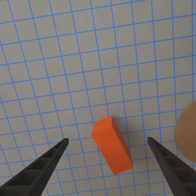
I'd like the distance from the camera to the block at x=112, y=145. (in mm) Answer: Looks like 130 mm.
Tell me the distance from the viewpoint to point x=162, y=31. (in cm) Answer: It's about 12.9 cm away.
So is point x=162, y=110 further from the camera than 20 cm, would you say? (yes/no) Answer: no
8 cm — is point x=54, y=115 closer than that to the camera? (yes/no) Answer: no
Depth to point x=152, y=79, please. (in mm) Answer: 141 mm, roughly.
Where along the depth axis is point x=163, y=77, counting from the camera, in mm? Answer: 139 mm from the camera.
